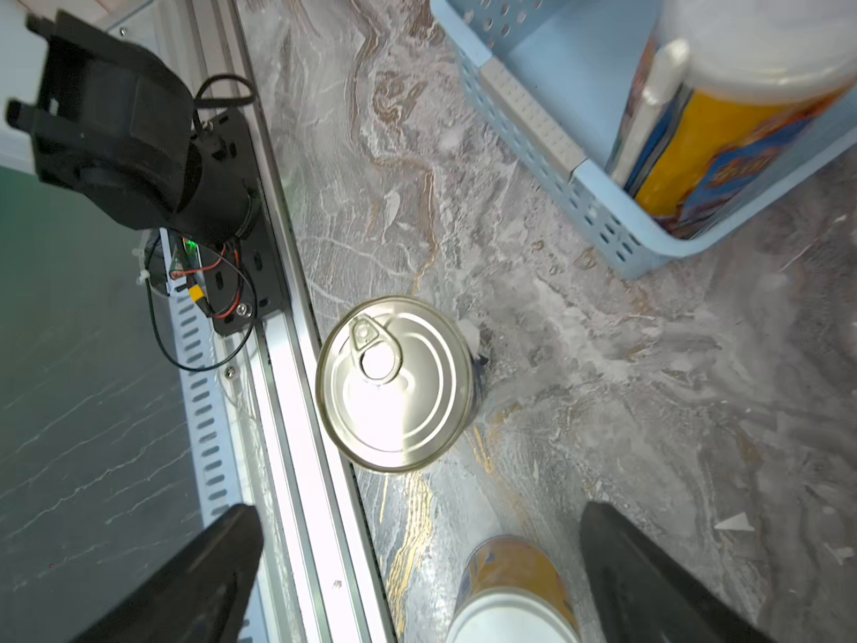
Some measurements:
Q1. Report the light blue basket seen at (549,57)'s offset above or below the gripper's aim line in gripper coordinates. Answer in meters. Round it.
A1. up: 0.13

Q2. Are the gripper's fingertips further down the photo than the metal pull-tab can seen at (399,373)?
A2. yes

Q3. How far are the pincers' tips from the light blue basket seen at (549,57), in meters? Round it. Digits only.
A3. 0.32

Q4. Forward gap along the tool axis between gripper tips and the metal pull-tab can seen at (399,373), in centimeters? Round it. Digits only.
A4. 7

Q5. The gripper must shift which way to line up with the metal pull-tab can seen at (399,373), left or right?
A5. left

